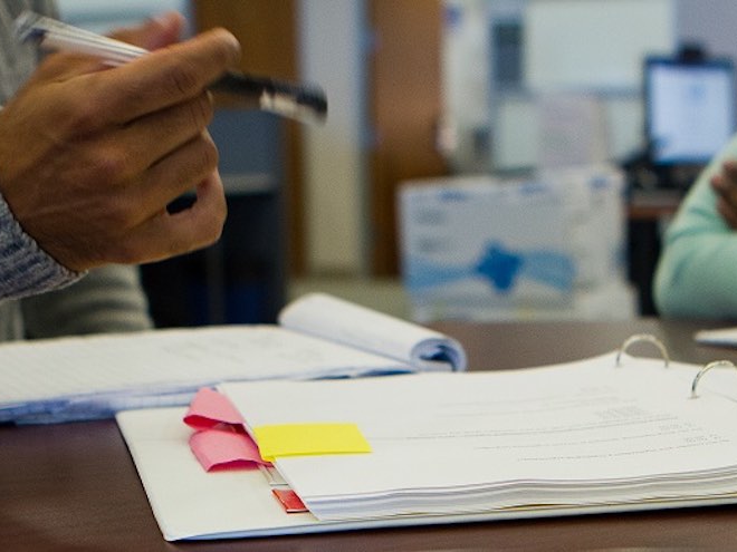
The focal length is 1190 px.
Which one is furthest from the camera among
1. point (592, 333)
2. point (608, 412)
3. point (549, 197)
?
point (549, 197)

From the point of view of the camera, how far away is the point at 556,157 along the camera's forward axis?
12.4 ft

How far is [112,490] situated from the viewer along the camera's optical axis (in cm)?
54

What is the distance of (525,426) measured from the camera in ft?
1.86

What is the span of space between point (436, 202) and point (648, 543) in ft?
8.14

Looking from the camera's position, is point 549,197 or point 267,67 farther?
point 267,67

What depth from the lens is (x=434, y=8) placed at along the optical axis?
7.24m

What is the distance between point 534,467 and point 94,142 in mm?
246

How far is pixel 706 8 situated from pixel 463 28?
402 centimetres

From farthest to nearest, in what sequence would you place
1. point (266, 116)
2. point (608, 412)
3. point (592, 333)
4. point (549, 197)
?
point (266, 116), point (549, 197), point (592, 333), point (608, 412)

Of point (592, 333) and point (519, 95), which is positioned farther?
point (519, 95)

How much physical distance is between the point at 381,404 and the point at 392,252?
6617 millimetres

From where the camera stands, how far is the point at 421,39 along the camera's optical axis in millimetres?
7153

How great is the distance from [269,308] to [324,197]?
3.91 meters

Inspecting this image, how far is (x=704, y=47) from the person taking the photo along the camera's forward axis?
448 centimetres

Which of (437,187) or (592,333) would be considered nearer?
(592,333)

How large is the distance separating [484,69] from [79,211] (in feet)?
25.5

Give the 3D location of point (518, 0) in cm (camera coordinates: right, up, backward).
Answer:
(100, 184, -786)

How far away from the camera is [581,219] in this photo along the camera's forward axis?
2861 millimetres

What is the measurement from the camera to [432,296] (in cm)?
292

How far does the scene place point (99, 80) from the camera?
1.78ft

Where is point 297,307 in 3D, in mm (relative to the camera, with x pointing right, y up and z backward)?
(-60, -27, -1021)

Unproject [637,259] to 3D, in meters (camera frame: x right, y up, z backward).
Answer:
(0.75, 0.05, -3.26)
